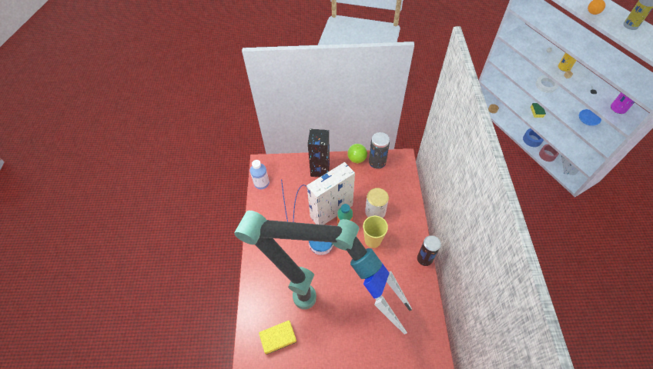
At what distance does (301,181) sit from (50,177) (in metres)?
1.796

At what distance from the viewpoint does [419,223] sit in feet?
4.794

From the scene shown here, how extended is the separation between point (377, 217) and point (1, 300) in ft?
6.517

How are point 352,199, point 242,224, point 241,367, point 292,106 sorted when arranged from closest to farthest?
point 242,224
point 241,367
point 352,199
point 292,106

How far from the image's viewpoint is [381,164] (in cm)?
156.6

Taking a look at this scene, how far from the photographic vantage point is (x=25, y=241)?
2.233 meters

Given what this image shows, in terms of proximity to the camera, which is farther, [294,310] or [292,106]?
[292,106]

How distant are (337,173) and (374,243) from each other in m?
0.267

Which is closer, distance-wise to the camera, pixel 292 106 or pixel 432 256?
pixel 432 256

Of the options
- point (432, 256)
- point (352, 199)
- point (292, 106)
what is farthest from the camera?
point (292, 106)

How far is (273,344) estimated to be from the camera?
1.222 meters

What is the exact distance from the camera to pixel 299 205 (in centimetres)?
151.0

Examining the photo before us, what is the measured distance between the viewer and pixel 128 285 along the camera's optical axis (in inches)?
82.21

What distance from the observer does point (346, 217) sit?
1.375 metres

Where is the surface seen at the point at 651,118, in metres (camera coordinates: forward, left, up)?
(1.778, -1.407, 0.285)

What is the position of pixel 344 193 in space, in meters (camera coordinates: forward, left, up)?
(1.386, -0.061, -0.030)

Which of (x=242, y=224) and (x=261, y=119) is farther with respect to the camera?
(x=261, y=119)

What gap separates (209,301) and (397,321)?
125.9 centimetres

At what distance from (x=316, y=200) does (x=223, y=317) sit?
1030 millimetres

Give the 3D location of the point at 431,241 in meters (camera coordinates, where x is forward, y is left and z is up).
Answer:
(1.276, -0.327, -0.179)

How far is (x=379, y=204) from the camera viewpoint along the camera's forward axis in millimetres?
1379

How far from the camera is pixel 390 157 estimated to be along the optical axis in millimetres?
1622

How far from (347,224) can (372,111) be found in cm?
96.5
